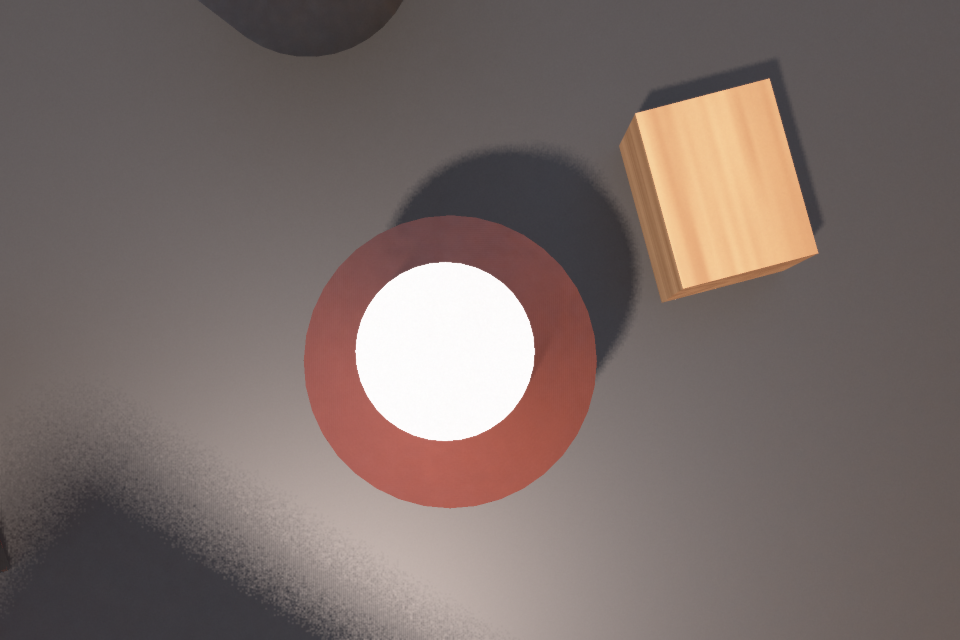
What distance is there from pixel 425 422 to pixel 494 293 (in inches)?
0.97

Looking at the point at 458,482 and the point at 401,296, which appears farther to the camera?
the point at 458,482

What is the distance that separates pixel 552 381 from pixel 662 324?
114 mm

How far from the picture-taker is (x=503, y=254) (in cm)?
28.4

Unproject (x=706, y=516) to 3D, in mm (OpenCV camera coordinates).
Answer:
(58, 50, 383)

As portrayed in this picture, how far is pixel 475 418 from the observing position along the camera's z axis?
25.2 centimetres

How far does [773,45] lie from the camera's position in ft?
1.284

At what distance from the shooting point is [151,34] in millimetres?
392

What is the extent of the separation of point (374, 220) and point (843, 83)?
0.415ft

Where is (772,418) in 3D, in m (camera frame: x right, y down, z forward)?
(0.075, 0.025, 0.385)

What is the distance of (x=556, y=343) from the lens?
27.9 cm

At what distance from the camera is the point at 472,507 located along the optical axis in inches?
15.10

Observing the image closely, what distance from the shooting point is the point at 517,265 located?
283mm

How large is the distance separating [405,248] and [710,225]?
92mm

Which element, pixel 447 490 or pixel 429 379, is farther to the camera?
pixel 447 490

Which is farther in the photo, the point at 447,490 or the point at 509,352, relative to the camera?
the point at 447,490

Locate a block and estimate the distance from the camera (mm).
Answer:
[716,190], 347 mm

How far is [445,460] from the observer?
0.276m
